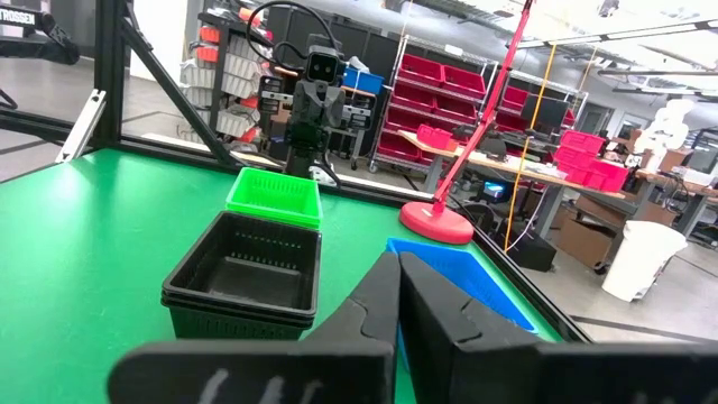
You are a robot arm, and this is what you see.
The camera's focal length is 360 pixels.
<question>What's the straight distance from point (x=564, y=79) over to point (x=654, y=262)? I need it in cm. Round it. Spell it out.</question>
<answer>Three hundred nine centimetres.</answer>
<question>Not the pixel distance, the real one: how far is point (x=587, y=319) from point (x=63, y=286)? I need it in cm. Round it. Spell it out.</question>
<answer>Two hundred eighty-seven centimetres.</answer>
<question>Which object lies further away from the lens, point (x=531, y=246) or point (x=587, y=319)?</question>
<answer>Point (x=531, y=246).</answer>
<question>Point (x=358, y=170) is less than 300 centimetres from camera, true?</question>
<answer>No.</answer>
